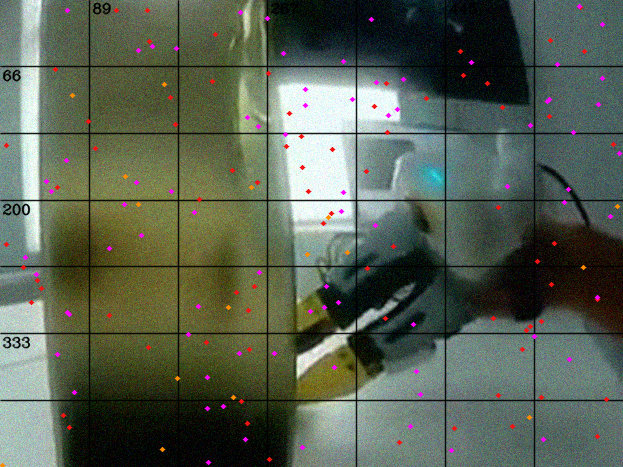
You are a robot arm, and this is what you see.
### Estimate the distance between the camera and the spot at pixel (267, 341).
7.1cm

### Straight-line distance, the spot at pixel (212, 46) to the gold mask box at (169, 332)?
4.4cm

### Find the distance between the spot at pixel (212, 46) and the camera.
7.2cm

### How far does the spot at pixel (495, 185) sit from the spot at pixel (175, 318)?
21.0cm

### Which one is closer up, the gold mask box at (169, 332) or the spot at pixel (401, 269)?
the gold mask box at (169, 332)

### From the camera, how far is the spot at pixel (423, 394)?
37.5cm

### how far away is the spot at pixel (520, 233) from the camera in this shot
24.7cm

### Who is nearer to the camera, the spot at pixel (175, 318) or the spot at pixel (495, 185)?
the spot at pixel (175, 318)

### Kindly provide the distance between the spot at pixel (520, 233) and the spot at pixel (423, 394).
18.2cm

